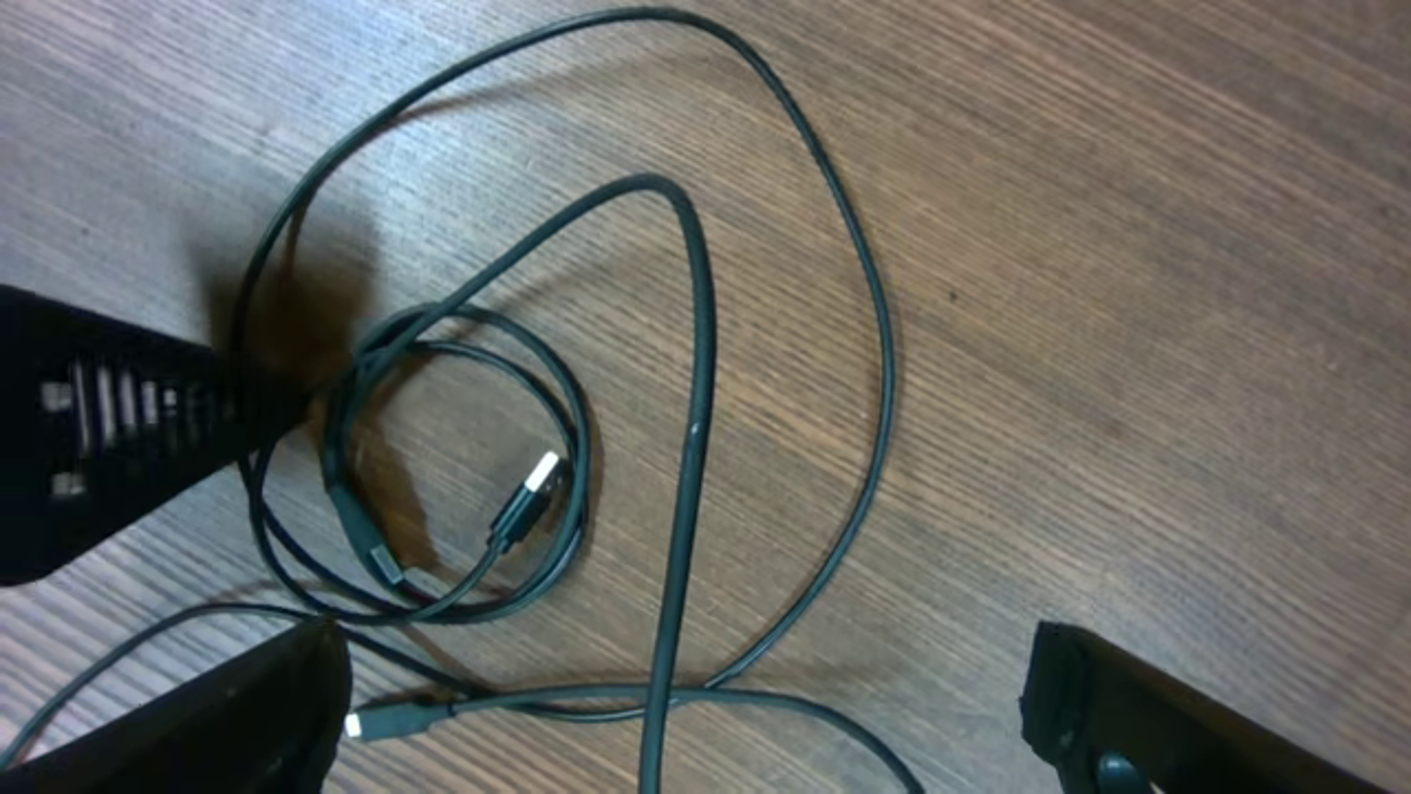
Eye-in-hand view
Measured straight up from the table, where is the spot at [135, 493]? 0.065 m
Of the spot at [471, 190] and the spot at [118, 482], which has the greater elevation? The spot at [118, 482]
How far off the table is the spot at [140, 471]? 0.059 m
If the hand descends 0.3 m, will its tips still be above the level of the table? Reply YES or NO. NO
